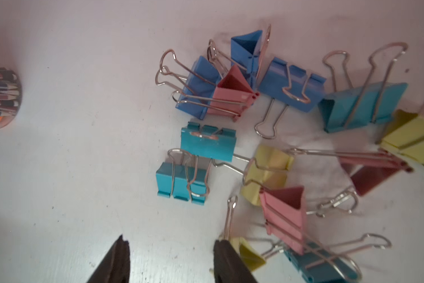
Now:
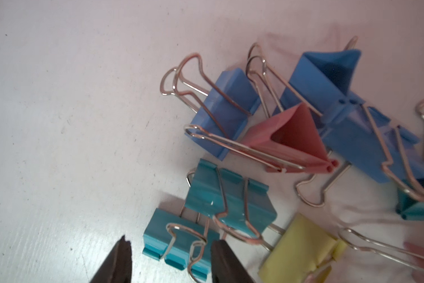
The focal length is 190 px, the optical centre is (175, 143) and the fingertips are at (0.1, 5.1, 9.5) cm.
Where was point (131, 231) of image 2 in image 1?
[147, 184]
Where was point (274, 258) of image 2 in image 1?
[247, 177]
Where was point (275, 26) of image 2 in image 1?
[225, 27]
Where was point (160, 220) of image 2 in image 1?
[167, 167]
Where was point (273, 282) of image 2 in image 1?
[248, 193]
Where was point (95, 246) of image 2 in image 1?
[124, 200]
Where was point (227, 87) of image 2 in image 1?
[196, 68]
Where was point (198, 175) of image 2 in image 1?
[186, 127]
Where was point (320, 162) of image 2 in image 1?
[249, 95]
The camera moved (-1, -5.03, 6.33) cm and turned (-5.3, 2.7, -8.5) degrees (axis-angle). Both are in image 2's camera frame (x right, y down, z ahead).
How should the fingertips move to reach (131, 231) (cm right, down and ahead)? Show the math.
In image 1: (147, 184)
Lens distortion: small
With the camera's turn undone = (147, 184) rotated by (5.3, -2.7, 8.5) degrees = (134, 161)
Shift in y = 161 − 231 = -70 px
Pixels from centre = 161 − 143 = 18 px
Depth = (focal length × move down − pixels from centre × move ahead) / shift = (190 × (-5.03) − 18 × 6.33) / (-70) = (-955.7 − 113.94) / (-70) = -1069.64 / (-70) = 15.3 cm
Right of the camera ≈ -3.6 cm
Down from the camera ≈ 6.6 cm
Offset = (right, down, depth) − fingertips = (-3.6, 6.6, 15.3) − (0.1, 5.1, 9.5) = (-3.7, 1.5, 5.8) cm
Between the fingers? no
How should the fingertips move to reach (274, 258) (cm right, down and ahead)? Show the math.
In image 1: (247, 177)
Lens distortion: small
With the camera's turn undone = (247, 177) rotated by (5.3, -2.7, 8.5) degrees = (232, 168)
Shift in y = 168 − 258 = -90 px
Pixels from centre = 168 − 143 = 25 px
Depth = (focal length × move down − pixels from centre × move ahead) / shift = (190 × (-5.03) − 25 × 6.33) / (-90) = (-955.7 − 158.25) / (-90) = -1113.95 / (-90) = 12.4 cm
Right of the camera ≈ 6.5 cm
Down from the camera ≈ 7.1 cm
Offset = (right, down, depth) − fingertips = (6.5, 7.1, 12.4) − (0.1, 5.1, 9.5) = (6.4, 2.0, 2.9) cm
Between the fingers? no
